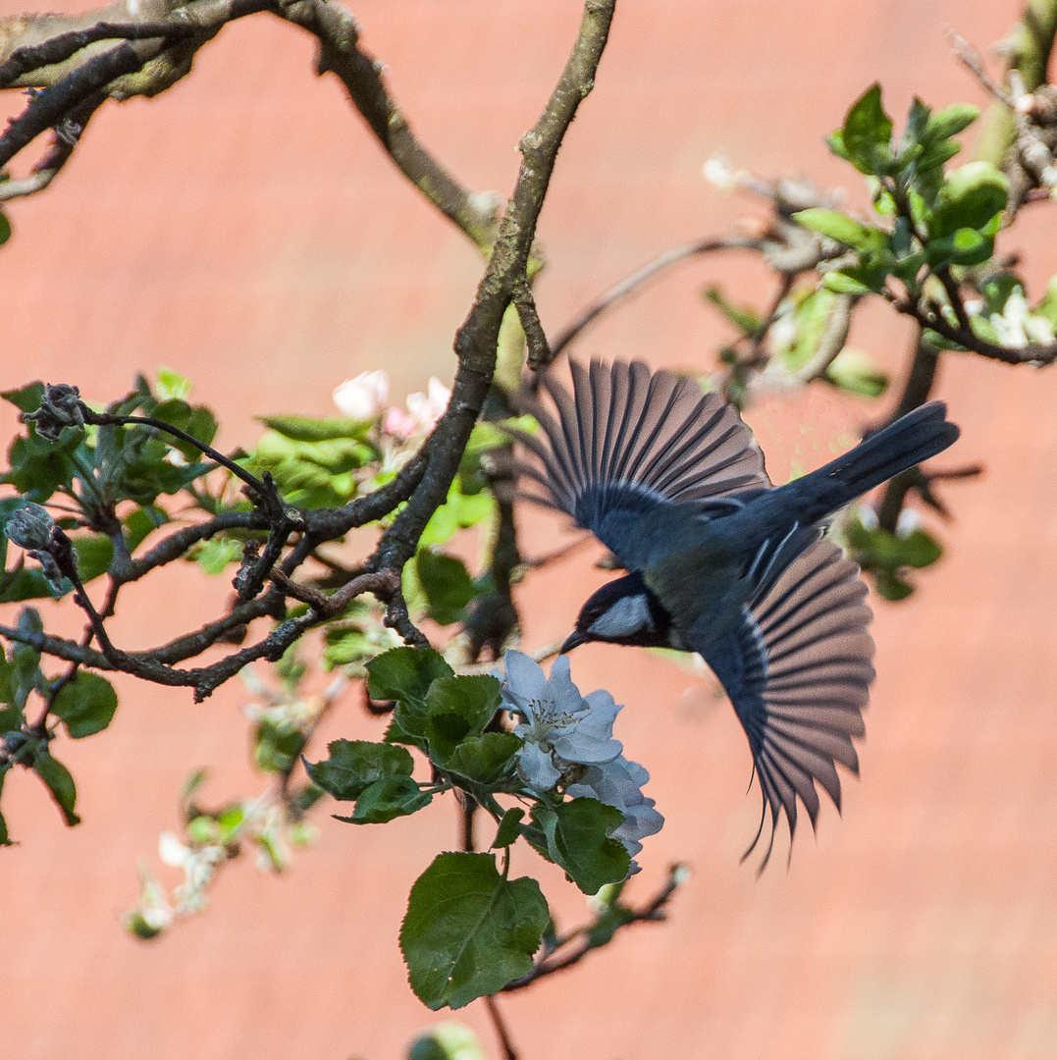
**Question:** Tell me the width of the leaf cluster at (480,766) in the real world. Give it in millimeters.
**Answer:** The leaf cluster at (480,766): about 81mm.

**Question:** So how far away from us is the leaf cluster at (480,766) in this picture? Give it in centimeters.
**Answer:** The depth is 55.7cm.

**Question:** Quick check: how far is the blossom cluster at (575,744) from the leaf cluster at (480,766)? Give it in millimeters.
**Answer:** Roughly 33mm.

